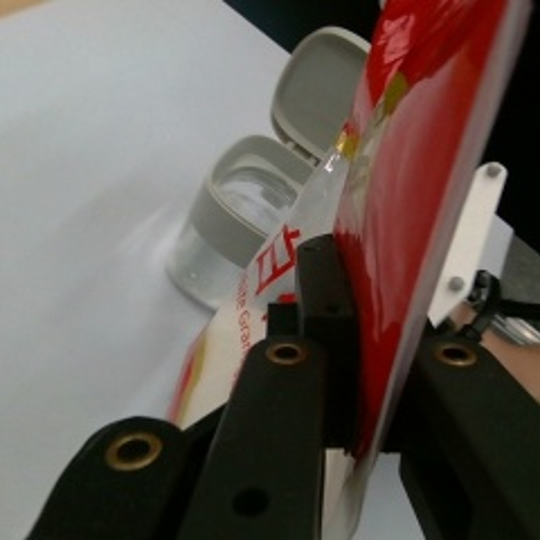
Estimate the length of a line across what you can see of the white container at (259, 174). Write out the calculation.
Actual size ≈ 19.2 cm
Edges: (184, 289), (354, 34)
Size in pixels = √((354 − 184)² + (289 − 34)²) = 306 px
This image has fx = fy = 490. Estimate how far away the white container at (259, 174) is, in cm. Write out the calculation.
Depth = focal length × actual size ÷ size in pixels = 490 × 19.2 ÷ 306 = 30.7 cm
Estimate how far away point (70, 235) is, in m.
0.34
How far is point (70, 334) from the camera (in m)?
0.30
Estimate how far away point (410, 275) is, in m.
0.07
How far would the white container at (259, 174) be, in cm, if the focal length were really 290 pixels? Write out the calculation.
Depth = focal length × actual size ÷ size in pixels = 290 × 19.2 ÷ 306 = 18.2 cm
